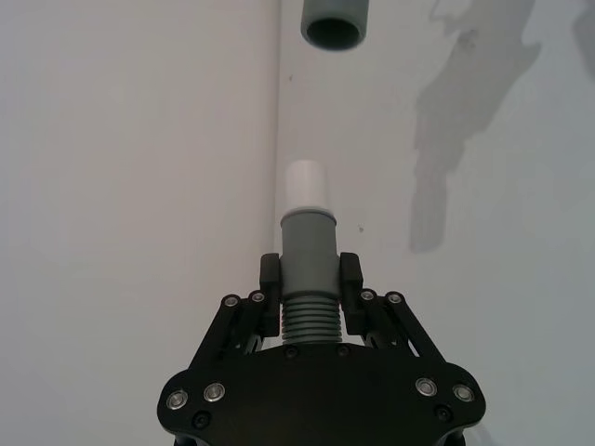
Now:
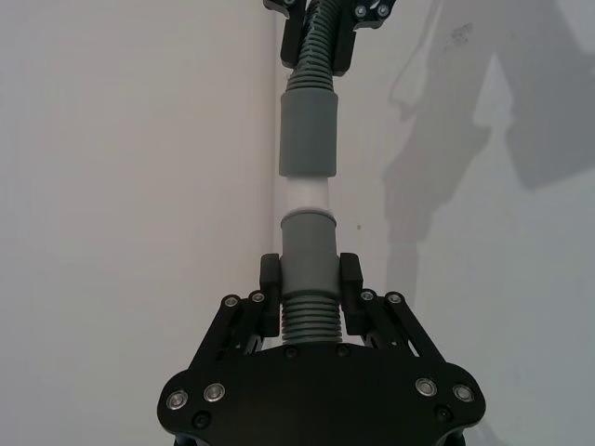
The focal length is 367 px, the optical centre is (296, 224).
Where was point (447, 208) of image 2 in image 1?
[451, 211]
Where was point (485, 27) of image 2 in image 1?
[492, 31]
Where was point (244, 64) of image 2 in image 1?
[247, 63]
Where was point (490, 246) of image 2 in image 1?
[494, 250]
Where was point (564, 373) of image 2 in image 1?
[567, 377]
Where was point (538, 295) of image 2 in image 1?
[542, 299]
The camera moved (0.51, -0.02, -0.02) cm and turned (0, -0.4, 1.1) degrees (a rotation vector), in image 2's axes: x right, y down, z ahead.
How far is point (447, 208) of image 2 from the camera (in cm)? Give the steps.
Same point in image 1: (451, 211)
Lens distortion: small
With the camera's turn undone = (451, 211) rotated by (0, 0.4, -1.1) degrees = (454, 208)
Shift in x = 454 - 447 = 7 px, too small to triangulate
Depth ~ 26.7 cm
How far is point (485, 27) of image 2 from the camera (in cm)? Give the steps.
Same point in image 1: (492, 31)
Lens distortion: small
With the camera's turn undone = (492, 31) rotated by (0, 0.4, -1.1) degrees = (492, 27)
Shift in x = 492 - 485 = 7 px, too small to triangulate
Depth ~ 28.0 cm
